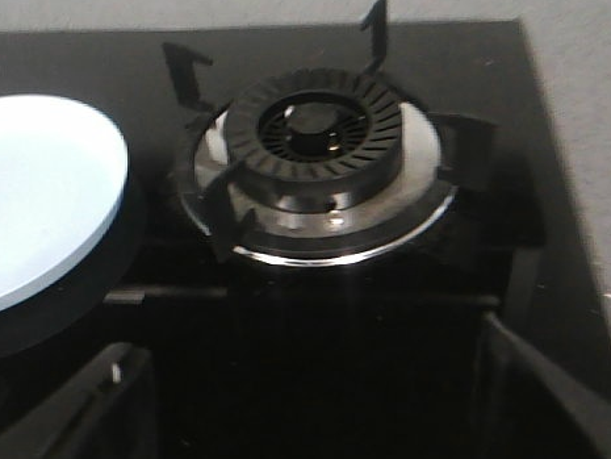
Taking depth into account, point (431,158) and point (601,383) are 15.6cm apart.
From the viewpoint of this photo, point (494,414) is 10.4cm away.
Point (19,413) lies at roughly 30.6cm from the camera.
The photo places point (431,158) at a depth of 38.9cm.
